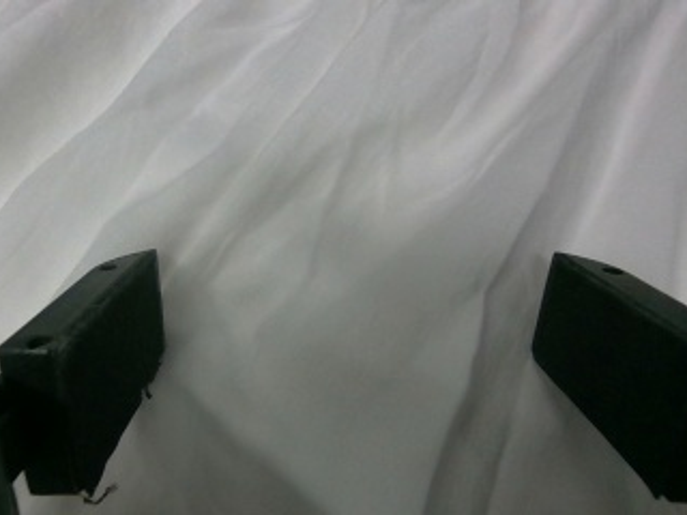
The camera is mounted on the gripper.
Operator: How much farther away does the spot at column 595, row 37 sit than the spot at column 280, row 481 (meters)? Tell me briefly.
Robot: 0.053 metres farther.
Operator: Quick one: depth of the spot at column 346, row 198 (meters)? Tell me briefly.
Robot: Close to 0.141 metres.
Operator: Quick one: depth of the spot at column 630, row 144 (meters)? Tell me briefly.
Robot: Looks like 0.150 metres.
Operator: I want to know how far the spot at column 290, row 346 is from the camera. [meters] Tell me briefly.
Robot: Roughly 0.123 metres from the viewpoint.
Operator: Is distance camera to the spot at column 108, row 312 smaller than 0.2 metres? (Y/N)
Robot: Y
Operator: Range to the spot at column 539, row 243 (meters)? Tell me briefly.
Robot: 0.139 metres from the camera.
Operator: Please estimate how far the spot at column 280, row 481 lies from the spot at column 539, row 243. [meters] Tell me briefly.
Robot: Best guess: 0.096 metres.
